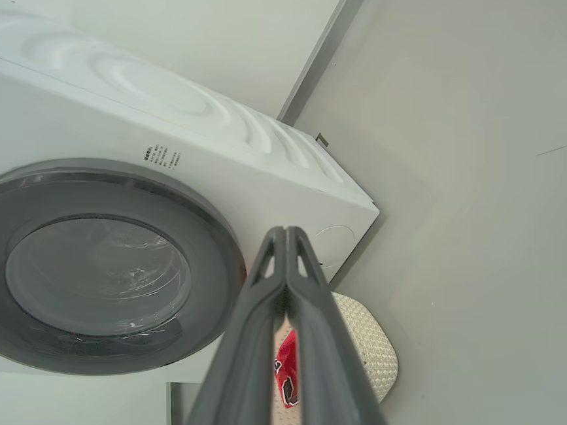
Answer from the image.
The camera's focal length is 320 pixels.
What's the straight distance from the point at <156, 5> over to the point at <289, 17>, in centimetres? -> 33.1 cm or so.
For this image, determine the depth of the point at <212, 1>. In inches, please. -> About 30.2 in from the camera.
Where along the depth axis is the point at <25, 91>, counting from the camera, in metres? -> 0.315 m or so.
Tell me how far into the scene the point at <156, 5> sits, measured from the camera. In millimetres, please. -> The point at <156, 5> sits about 730 mm away.
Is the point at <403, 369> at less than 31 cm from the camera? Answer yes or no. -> no
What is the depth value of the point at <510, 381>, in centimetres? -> Looks like 39.3 cm.
